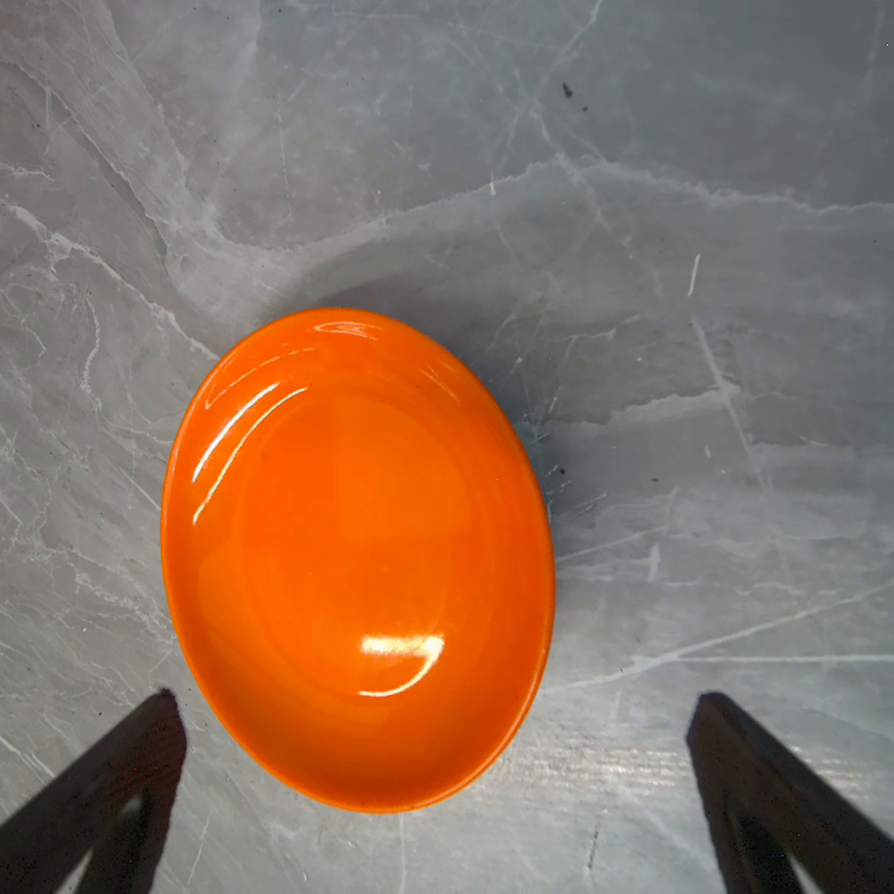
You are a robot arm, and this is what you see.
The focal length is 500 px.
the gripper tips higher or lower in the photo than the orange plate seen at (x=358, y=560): Lower.
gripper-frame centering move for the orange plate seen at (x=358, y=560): Left 30 mm, down 36 mm.
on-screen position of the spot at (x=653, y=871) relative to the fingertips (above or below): Below.
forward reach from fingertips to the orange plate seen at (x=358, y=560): 85 mm.
